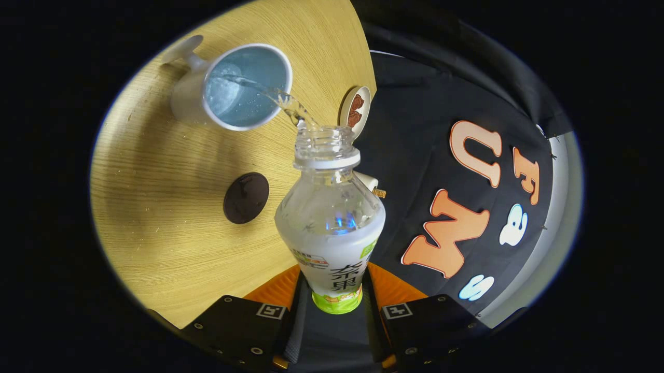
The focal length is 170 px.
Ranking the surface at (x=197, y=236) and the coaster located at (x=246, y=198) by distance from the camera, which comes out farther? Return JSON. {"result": "coaster located at (x=246, y=198)"}
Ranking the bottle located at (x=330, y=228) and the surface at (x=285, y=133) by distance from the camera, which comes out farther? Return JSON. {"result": "surface at (x=285, y=133)"}
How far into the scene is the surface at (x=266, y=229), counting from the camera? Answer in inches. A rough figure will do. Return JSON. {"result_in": 16}
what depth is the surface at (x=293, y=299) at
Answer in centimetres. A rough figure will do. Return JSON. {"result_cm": 9}
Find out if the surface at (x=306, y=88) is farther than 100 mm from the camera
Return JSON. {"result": true}
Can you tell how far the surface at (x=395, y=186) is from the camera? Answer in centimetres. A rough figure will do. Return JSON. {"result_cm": 62}
